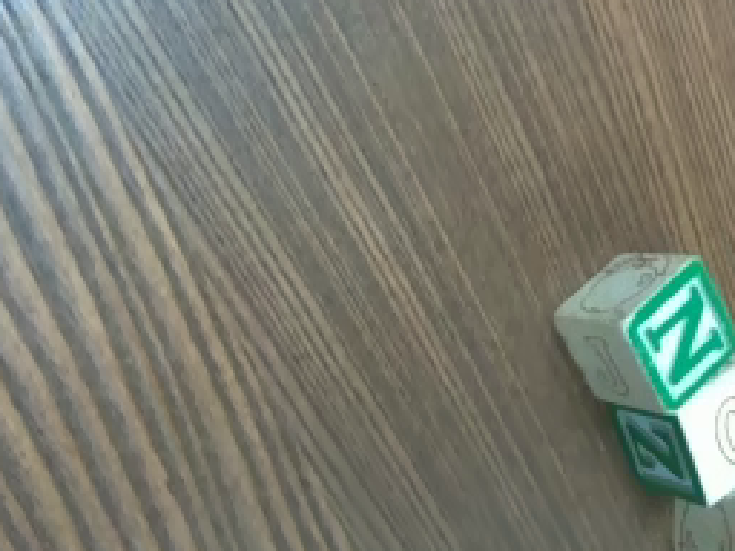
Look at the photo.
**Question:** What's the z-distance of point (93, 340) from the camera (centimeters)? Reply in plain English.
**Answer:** The depth of point (93, 340) is 20.0 cm.

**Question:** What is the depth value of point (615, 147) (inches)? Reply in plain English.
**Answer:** Relative to the camera, point (615, 147) sits at a depth of 9.8 in.

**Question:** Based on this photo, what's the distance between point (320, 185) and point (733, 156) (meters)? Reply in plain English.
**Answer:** As the crow flies, point (320, 185) to point (733, 156) is 0.128 m.

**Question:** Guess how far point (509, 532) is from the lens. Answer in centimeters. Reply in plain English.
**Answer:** Relative to the camera, point (509, 532) sits at a depth of 24.1 cm.

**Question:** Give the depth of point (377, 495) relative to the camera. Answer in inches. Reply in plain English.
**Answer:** The range from the camera to point (377, 495) is 8.9 in.

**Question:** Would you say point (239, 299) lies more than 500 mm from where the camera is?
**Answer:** nope

